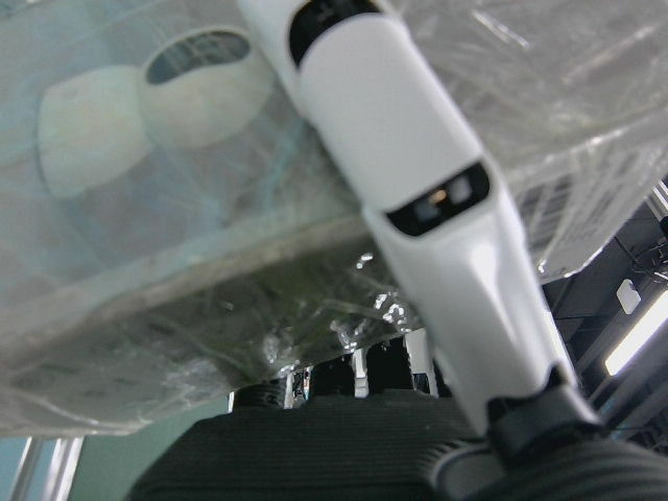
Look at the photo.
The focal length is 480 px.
Question: Estimate how far from the lens the box near (168, 240) is. Tell me briefly.
Answer: About 5.2 inches from the camera.

Question: Checking: how far is point (563, 439) from point (10, 379)? Tell me briefly.
Answer: About 5.7 inches.

